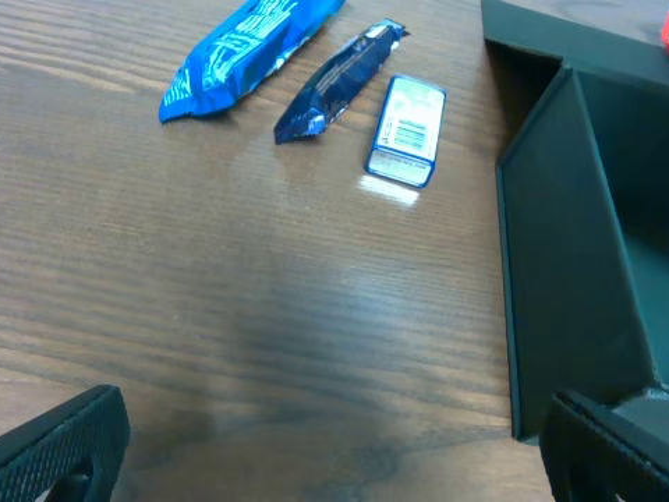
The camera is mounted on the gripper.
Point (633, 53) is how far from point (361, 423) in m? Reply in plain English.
0.455 meters
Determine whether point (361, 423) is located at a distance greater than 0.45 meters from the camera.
no
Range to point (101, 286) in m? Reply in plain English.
The camera is 0.208 meters from point (101, 286).
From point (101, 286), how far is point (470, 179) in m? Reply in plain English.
I'd say 0.224 meters.
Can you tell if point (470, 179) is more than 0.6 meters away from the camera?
no
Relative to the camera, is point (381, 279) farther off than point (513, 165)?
no
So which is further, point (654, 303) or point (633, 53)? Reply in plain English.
That's point (633, 53).
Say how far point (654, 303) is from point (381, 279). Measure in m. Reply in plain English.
It's about 0.162 meters.
